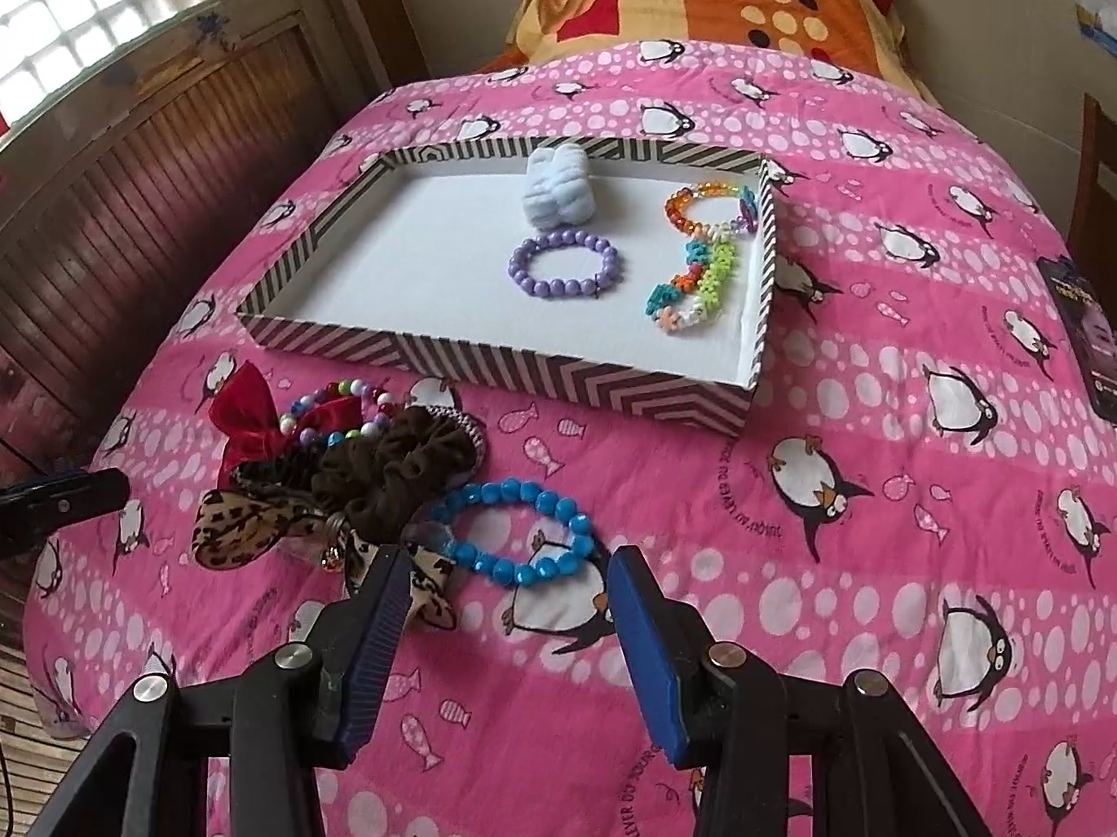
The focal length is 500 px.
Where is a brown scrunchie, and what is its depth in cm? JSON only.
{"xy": [375, 480], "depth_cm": 21.7}
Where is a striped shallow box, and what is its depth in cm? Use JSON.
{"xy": [620, 388], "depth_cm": 21.7}
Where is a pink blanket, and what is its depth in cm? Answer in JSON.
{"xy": [924, 506], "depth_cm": 16.9}
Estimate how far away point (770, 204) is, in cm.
24.7
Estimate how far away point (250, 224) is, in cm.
60.9
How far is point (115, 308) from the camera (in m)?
0.441
